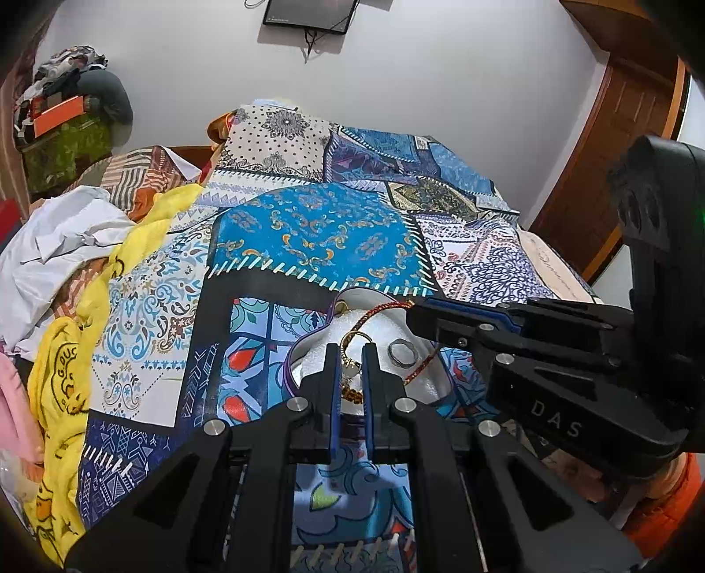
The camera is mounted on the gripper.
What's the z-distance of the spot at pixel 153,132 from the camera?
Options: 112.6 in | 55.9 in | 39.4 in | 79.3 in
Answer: 39.4 in
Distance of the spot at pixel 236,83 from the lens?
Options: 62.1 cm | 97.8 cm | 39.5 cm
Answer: 97.8 cm
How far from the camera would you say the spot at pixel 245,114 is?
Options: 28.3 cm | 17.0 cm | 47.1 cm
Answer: 47.1 cm
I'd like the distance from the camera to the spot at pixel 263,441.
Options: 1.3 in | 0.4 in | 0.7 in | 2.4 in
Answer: 2.4 in
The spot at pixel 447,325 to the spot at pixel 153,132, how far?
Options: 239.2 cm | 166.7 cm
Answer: 166.7 cm
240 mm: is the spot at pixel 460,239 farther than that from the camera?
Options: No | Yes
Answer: Yes
